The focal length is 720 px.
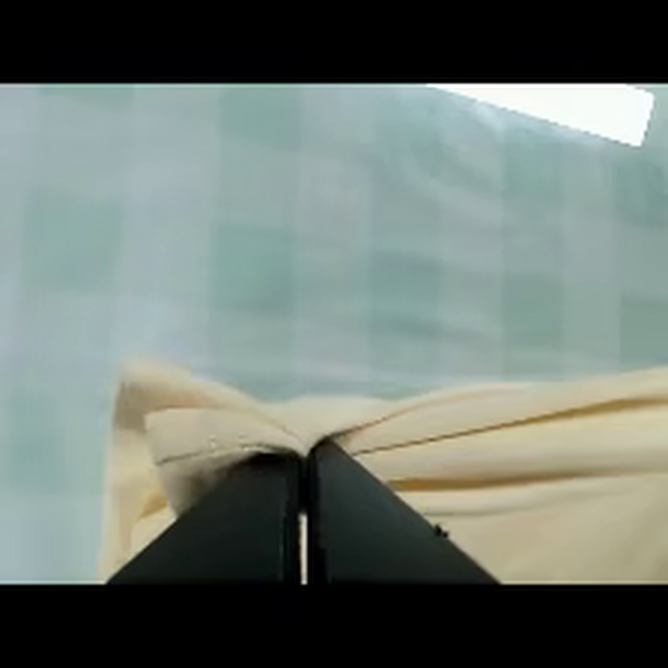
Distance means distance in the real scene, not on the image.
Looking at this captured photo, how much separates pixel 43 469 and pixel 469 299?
0.208 meters

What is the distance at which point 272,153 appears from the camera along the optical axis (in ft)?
1.064

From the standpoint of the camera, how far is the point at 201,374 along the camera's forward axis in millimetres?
302

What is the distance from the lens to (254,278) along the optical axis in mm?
314

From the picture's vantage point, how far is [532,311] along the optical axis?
1.193 ft

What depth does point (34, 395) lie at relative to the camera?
27.7cm

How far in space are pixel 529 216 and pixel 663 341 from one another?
0.345ft

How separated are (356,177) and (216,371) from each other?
0.114 m

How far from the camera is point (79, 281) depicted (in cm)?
28.8

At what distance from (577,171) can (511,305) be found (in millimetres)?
88

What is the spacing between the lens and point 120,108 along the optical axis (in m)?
0.302

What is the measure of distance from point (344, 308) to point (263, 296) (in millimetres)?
38

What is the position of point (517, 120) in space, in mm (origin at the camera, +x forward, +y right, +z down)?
(374, 108, -118)

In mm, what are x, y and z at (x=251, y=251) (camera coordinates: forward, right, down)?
(315, -26, -41)

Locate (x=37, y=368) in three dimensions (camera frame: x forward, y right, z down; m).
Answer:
(0.278, -0.107, 0.009)

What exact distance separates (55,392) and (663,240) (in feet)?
1.080

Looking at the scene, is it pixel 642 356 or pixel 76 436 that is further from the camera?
pixel 642 356

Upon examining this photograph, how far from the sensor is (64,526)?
0.274 m

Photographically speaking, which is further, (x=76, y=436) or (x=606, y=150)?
(x=606, y=150)

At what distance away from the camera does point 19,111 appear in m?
0.287
